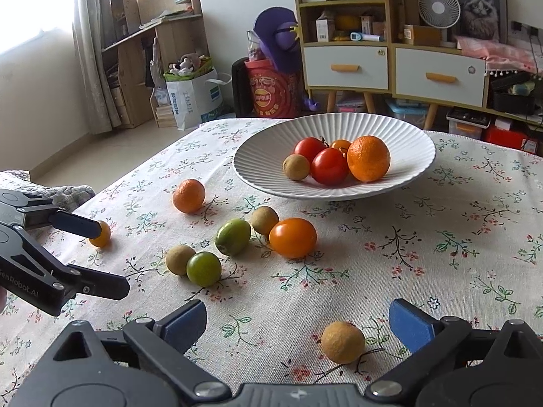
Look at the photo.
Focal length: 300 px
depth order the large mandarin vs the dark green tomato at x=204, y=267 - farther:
the large mandarin
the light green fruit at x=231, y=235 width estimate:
0.033 m
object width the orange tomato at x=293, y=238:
0.038 m
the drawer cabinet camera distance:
0.918 m
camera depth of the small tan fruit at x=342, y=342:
0.156 m
